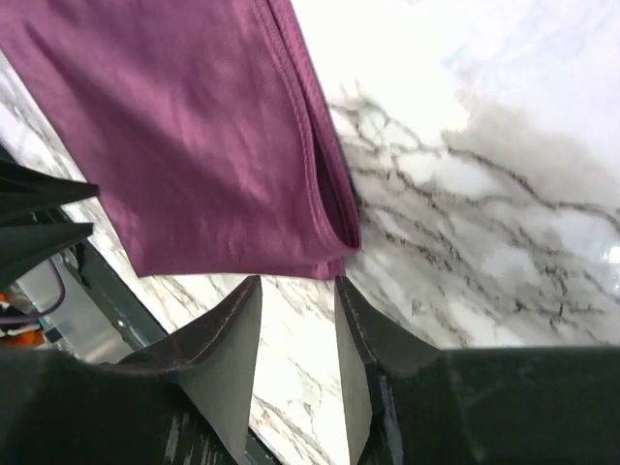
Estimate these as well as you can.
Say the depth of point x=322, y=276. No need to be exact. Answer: 190 millimetres
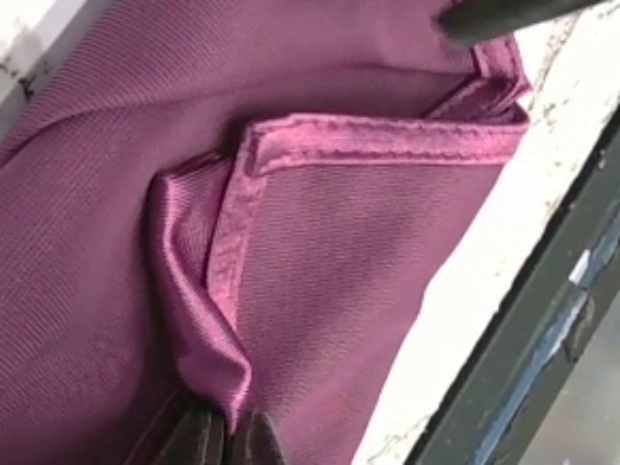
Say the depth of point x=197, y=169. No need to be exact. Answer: 124 millimetres
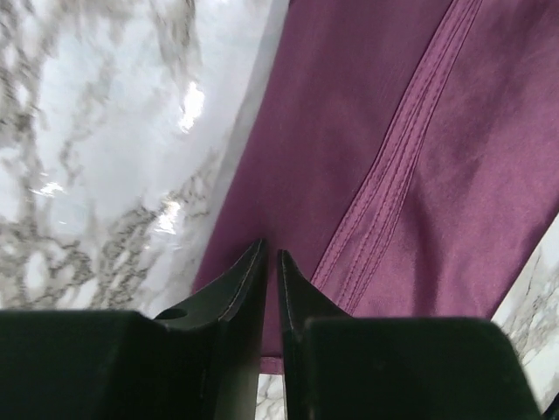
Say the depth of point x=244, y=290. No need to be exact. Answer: 99 millimetres
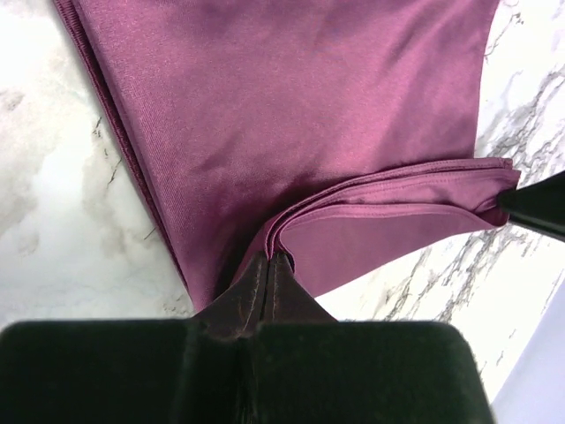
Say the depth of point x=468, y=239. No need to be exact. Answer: 320 millimetres
